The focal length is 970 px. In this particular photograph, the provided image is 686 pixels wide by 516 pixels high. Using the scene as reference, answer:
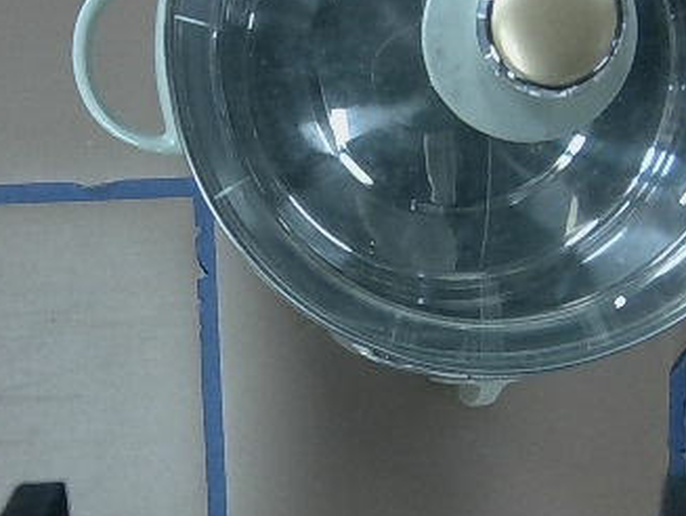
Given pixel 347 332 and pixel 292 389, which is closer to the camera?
pixel 347 332

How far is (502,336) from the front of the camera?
1.169 feet

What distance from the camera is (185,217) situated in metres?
0.480

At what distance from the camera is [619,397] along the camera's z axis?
1.646ft

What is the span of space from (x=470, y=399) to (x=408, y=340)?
12.2 centimetres

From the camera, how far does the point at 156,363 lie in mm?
481

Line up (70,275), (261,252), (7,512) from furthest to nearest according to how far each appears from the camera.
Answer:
(70,275)
(261,252)
(7,512)

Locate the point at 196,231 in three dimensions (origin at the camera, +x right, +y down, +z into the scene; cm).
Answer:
(-7.3, -1.3, 48.1)

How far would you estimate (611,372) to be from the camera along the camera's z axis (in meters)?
0.501

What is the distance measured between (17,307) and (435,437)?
0.220m

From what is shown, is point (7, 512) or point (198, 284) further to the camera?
point (198, 284)

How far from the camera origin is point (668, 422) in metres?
0.504

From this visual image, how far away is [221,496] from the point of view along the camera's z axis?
1.597ft

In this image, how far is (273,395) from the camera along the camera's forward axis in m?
0.487

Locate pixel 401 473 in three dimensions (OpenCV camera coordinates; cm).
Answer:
(3.0, 10.9, 49.4)

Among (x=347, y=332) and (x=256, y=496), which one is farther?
(x=256, y=496)

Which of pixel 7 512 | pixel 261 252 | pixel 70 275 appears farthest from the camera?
pixel 70 275

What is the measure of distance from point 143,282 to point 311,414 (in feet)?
0.353

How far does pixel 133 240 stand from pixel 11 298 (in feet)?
0.221

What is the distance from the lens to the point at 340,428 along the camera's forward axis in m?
0.490

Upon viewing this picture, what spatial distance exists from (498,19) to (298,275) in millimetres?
113

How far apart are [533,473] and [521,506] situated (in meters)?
0.018

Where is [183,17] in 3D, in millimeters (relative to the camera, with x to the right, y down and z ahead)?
(-56, -84, 340)
